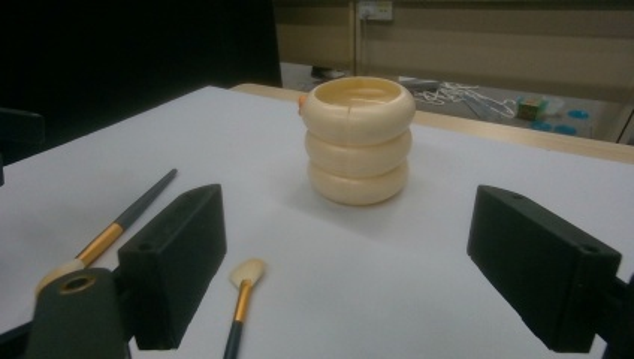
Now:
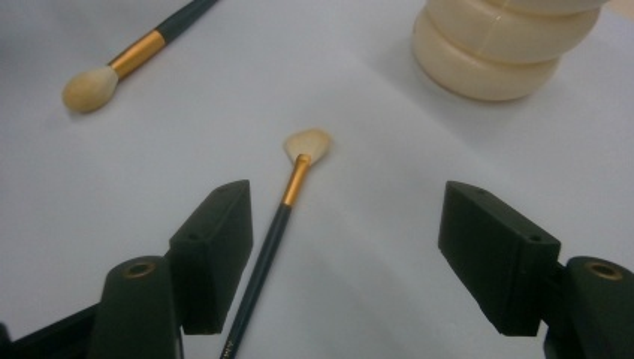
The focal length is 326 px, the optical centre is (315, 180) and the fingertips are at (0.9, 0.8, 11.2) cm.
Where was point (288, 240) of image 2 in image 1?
[244, 352]
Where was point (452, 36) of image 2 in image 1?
[330, 170]
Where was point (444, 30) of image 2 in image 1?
[324, 168]
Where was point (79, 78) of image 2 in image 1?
[51, 273]
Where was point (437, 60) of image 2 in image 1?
[328, 187]
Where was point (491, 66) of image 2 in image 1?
[362, 181]
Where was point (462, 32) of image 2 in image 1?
[334, 165]
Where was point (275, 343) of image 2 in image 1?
out of view
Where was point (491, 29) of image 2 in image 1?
[348, 159]
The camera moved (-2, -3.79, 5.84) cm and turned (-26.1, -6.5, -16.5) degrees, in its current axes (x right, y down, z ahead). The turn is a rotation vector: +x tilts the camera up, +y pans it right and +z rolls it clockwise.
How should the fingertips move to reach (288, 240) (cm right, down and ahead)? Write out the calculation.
In image 1: (244, 352)
Lens distortion: small
Without the rotation = (244, 352) rotated by (26.1, 6.5, 16.5) degrees = (267, 172)
Disparity in y = 172 - 240 = -68 px
Pixels from centre = 172 - 180 = -8 px
Depth = (focal length * move down - pixels from centre * move ahead) / disparity = (326 * (-3.79) - (-8) * 5.84) / (-68) = (-1235.54 - (-46.72)) / (-68) = -1188.82 / (-68) = 17.5 cm
Right of the camera = (x - centre x) * depth / focal length = (288 - 315) * 17.5 / 326 = -1.4 cm
Down from the camera = (y - centre y) * depth / focal length = (240 - 180) * 17.5 / 326 = 3.2 cm
From the fingertips = (right, down, depth) - fingertips = (-1.4, 3.2, 17.5) - (0.9, 0.8, 11.2) = (-2.3, 2.4, 6.3) cm
Between the fingers? no
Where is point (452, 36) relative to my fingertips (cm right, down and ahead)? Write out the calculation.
In image 1: (330, 170)
Lens distortion: small
Without the rotation = (330, 170) rotated by (26.1, 6.5, 16.5) degrees = (398, 20)
Disparity in x = 398 - 452 = -54 px
Pixels from centre = 398 - 315 = 83 px
Depth = (focal length * move right - pixels from centre * move ahead) / disparity = (326 * (-2) - 83 * 5.84) / (-54) = (-652 - 484.72) / (-54) = -1136.72 / (-54) = 21.1 cm
Right of the camera = (x - centre x) * depth / focal length = (452 - 315) * 21.1 / 326 = 8.9 cm
Down from the camera = (y - centre y) * depth / focal length = (36 - 180) * 21.1 / 326 = -9.3 cm
From the fingertips = (right, down, depth) - fingertips = (8.9, -9.3, 21.1) - (0.9, 0.8, 11.2) = (8.0, -10.1, 9.9) cm
Between the fingers? no
